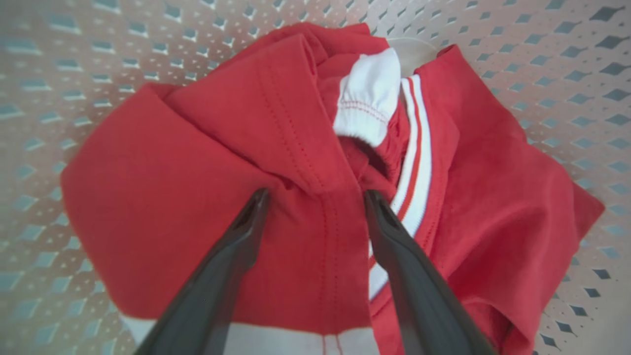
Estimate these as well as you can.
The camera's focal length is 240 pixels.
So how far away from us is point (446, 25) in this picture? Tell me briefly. Close to 14.9 centimeters.
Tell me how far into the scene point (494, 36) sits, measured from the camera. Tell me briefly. It's about 13.9 centimeters away.
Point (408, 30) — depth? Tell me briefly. Around 15.5 centimeters.
